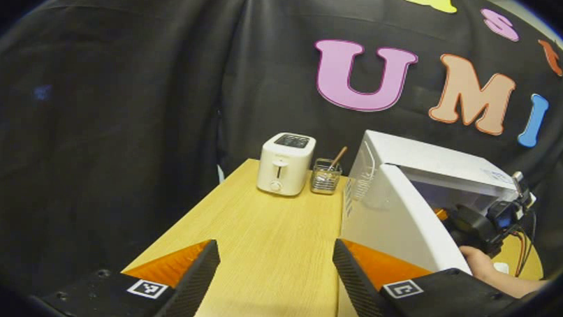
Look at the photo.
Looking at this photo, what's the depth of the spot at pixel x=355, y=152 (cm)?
~71.2 centimeters

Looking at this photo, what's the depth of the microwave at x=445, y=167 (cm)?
~32.4 centimeters

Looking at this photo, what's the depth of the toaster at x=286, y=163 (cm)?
~53.3 centimeters

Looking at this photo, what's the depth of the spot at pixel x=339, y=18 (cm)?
~57.0 centimeters

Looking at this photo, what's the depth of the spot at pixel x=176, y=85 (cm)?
~54.0 centimeters

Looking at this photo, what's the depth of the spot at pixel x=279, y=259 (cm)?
~35.6 centimeters

